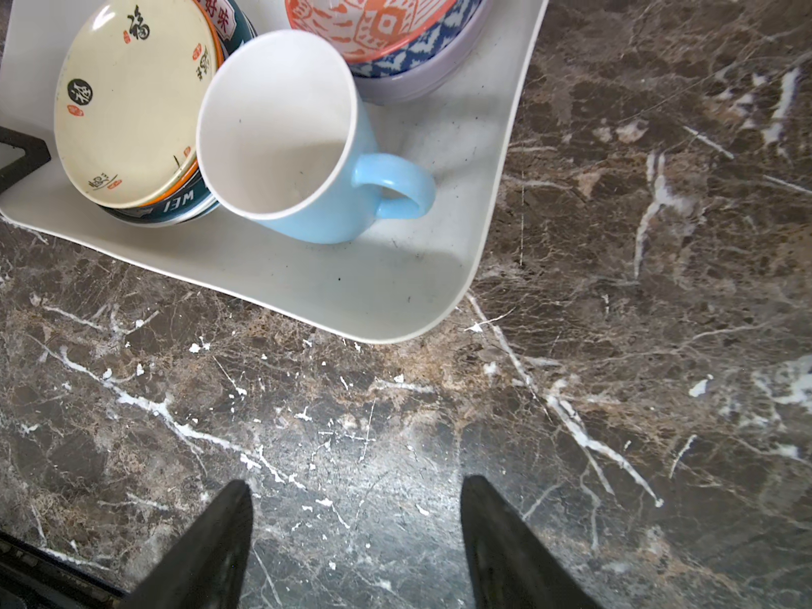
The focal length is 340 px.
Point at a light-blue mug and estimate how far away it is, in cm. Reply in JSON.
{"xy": [282, 132], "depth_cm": 19.2}
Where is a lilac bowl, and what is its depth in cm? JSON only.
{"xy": [429, 79], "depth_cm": 18.8}
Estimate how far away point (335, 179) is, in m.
0.145
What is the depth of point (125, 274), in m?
0.316
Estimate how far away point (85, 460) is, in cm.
32.7
